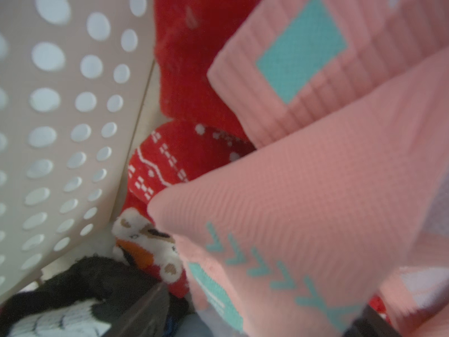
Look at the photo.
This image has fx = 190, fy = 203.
Could you estimate how far the red sock @ (184, 152) is from the fingertips of the gripper? Report lengths in inches. A rough figure will do.
=> Approximately 3 inches.
how far sideways is the white basket @ (44, 116) from the tool tip
Report lengths in inches. A rough figure will do.
=> Left 3 inches.
